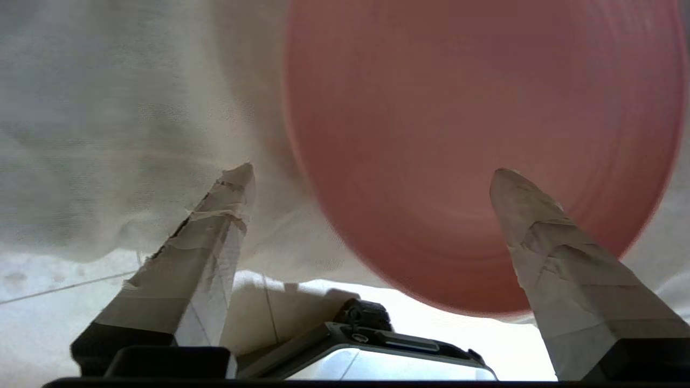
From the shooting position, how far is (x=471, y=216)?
16.5cm

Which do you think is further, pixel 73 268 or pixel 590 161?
pixel 73 268

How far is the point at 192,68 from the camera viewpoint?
4.94 inches

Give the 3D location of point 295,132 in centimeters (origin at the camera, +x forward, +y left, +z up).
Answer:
(13.7, 1.9, 2.6)

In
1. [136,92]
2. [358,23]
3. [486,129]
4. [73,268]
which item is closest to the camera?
[136,92]

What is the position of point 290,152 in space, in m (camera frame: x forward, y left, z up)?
(0.141, 0.022, 0.018)

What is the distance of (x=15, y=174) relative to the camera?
116 mm

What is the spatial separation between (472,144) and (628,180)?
0.089 metres

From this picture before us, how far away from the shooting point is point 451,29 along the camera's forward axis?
0.510ft

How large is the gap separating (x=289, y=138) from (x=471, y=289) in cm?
10.0

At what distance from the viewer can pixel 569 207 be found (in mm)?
179

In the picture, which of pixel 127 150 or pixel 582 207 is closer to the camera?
pixel 127 150

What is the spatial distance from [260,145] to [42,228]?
0.085 m

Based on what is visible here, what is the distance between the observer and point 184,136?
130 millimetres

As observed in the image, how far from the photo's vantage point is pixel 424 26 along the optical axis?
0.496ft

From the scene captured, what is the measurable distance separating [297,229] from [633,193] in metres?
0.167

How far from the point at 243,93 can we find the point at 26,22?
0.066m

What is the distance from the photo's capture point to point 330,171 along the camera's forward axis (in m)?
0.142

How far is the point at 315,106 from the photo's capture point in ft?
0.455

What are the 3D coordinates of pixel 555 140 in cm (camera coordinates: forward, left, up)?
(17.7, -10.6, 2.9)

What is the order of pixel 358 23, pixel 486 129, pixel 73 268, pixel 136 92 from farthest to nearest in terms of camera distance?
pixel 73 268, pixel 486 129, pixel 358 23, pixel 136 92

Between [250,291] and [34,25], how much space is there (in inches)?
21.83

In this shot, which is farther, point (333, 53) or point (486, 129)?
point (486, 129)
